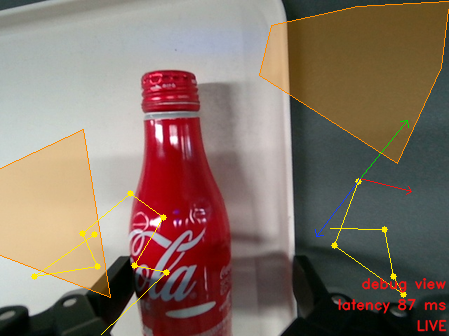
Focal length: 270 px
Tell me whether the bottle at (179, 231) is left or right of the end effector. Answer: Looks like left.
